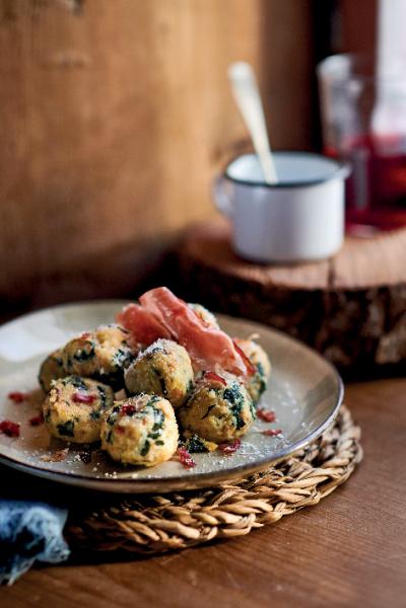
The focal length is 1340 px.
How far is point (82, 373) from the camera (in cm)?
88.5
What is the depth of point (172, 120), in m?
1.18
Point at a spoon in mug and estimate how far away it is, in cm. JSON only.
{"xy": [253, 115], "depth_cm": 112.2}
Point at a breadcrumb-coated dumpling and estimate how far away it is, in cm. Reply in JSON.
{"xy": [140, 431], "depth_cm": 81.7}
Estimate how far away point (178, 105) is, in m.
1.18
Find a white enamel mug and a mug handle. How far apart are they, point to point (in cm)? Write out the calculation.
White enamel mug: pixel (284, 207), depth ~ 105.5 cm
Mug handle: pixel (222, 196), depth ~ 113.0 cm
Difference across the image ~ 5.0 cm
Depth difference = 113.0 - 105.5 = 7.5 cm
Straight-line distance = sqrt(difference across the image**2 + depth difference**2) = sqrt(5.0**2 + 7.5**2) = 9.0 cm
